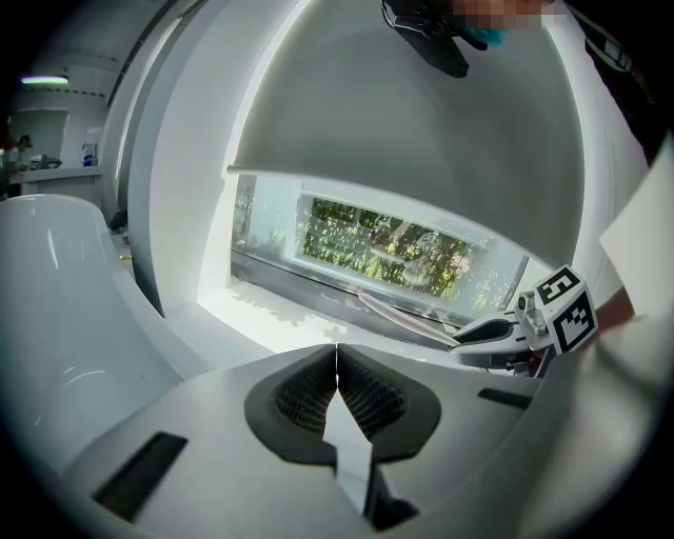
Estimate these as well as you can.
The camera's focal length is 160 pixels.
Need the farther of the surface at x=340, y=167 and the surface at x=221, y=247 from the camera.
The surface at x=221, y=247.
Estimate the true distance between the white ledge at x=274, y=317 and the surface at x=464, y=192.
17.6 inches.
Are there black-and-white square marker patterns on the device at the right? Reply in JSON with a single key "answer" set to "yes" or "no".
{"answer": "yes"}
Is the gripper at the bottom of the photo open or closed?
Closed, with the tips touching
Depth of the surface at x=303, y=288 from the viewer?
16.7 inches.
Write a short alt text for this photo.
A fisheye view from a gripper shows a white, curved interior with a partly lowered grey blind over a window with greenery outside.
